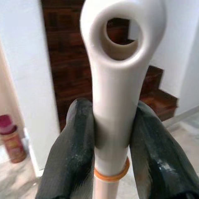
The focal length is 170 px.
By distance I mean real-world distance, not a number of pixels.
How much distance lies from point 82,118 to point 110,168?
44 millimetres

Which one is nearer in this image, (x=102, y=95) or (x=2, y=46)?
(x=102, y=95)

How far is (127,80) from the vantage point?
63 mm

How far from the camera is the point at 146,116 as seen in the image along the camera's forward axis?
76 millimetres

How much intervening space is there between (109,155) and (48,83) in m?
0.730

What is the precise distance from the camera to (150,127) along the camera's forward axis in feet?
0.230

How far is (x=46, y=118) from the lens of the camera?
0.836 meters

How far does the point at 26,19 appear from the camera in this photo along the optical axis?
0.615 metres

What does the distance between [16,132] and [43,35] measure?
2.178 feet

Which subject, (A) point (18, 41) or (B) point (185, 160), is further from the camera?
(A) point (18, 41)

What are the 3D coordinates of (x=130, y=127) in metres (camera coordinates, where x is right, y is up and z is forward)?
(0.015, -0.013, 0.081)

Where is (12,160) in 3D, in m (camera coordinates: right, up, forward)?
(-0.539, -0.377, 1.047)

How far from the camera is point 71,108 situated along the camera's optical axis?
0.292 feet

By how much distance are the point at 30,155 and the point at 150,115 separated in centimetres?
117.6

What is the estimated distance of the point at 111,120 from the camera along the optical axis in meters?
0.074

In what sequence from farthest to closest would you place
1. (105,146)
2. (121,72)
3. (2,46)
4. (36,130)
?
(36,130) → (2,46) → (105,146) → (121,72)

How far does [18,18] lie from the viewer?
601 mm
